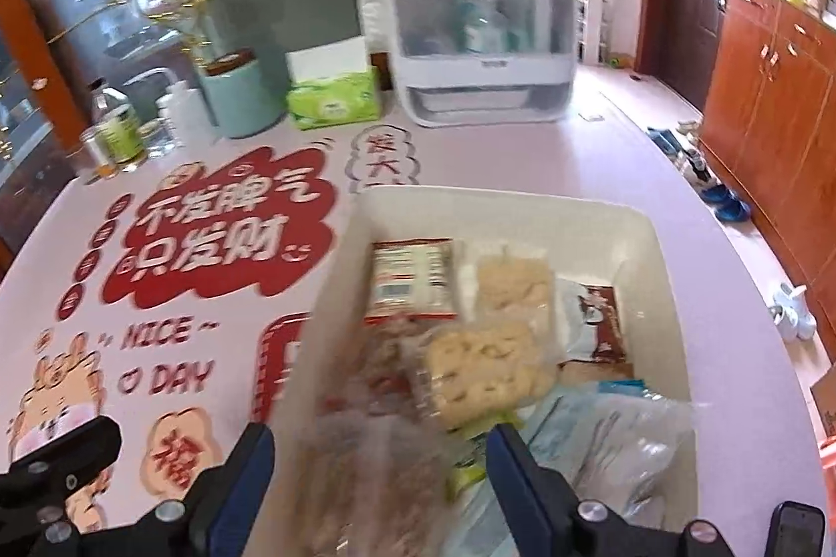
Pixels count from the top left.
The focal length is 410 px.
> the depth at the pink printed table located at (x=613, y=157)? Roughly is fine.
44 cm
> Between the red-labelled packet located at (x=412, y=278) and the white bin, which is nearer the lens?
the white bin
> closer one? the light blue pack / the brown packet located at (x=599, y=324)
the light blue pack
> Could you tell me the width of the red-labelled packet located at (x=412, y=278)? Roughly is fine.
7 cm
